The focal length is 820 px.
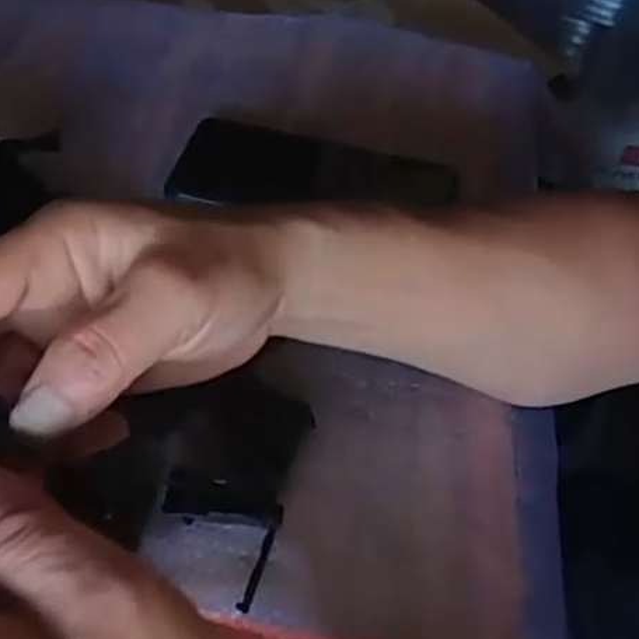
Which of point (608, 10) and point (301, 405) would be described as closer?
point (301, 405)

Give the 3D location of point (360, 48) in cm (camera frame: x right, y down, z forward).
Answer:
(3.0, -19.6, 57.7)

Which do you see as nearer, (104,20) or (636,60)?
(104,20)

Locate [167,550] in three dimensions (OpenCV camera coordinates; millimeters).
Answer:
(-63, 94, 339)

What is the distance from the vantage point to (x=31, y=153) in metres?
0.455

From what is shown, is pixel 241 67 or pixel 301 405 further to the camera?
pixel 241 67

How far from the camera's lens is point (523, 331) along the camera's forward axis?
1.174 ft

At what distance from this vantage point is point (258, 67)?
54.9cm

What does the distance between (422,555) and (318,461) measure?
0.057 m

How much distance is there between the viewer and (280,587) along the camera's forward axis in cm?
33.2

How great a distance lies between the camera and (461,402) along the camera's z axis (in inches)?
15.53

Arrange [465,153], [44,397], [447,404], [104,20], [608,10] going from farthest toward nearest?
[608,10] > [104,20] > [465,153] > [447,404] > [44,397]

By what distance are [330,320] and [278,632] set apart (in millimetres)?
121

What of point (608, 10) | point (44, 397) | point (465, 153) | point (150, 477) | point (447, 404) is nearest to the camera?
point (44, 397)

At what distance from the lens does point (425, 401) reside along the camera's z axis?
1.292 feet

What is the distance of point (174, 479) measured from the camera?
0.344 meters

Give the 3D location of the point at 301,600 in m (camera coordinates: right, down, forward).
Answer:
(-0.007, 0.109, 0.329)

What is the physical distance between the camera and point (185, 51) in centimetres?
55.6

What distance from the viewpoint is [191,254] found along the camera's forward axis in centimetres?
25.5

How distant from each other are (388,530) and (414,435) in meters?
0.048

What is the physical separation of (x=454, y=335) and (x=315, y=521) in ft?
0.318

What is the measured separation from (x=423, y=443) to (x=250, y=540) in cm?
8.9

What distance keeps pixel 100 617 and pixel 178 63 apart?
43.6 centimetres
